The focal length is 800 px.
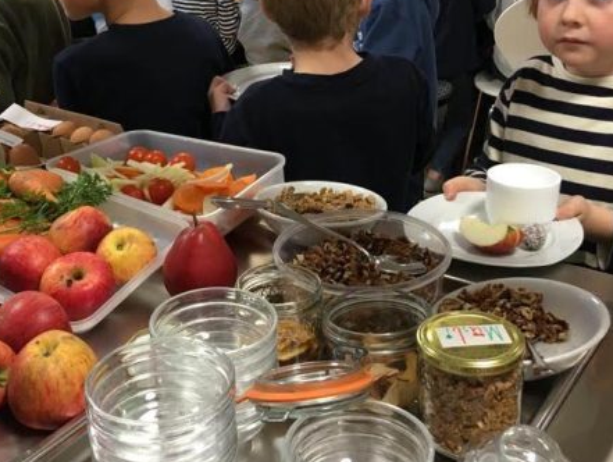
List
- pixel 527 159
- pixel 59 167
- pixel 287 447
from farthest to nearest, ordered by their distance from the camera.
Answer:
pixel 527 159, pixel 59 167, pixel 287 447

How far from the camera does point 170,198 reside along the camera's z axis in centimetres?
129

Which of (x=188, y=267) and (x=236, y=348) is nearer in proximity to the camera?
(x=236, y=348)

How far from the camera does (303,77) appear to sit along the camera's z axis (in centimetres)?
159

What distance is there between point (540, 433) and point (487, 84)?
3154 mm

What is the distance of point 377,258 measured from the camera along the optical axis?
3.33 feet

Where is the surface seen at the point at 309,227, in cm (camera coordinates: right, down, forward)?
(0, -1, 107)

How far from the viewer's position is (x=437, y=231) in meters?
1.07

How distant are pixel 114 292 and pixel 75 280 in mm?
54

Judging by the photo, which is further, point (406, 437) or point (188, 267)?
point (188, 267)

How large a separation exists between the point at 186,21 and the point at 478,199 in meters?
0.96

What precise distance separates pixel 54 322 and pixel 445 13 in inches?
120

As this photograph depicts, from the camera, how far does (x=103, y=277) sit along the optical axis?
103 cm

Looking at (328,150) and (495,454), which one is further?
(328,150)

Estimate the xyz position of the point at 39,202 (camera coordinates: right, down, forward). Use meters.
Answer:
(-0.41, -0.04, 1.21)

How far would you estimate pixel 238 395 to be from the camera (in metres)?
0.80

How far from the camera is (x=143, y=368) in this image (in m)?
0.79

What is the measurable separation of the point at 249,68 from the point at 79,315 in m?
1.30

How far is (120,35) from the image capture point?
1.87 meters

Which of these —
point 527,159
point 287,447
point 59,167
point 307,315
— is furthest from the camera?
point 527,159

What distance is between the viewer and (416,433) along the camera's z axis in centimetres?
75

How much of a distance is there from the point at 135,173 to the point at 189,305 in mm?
516

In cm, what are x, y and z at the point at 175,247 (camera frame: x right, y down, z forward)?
(-17, 2, 105)
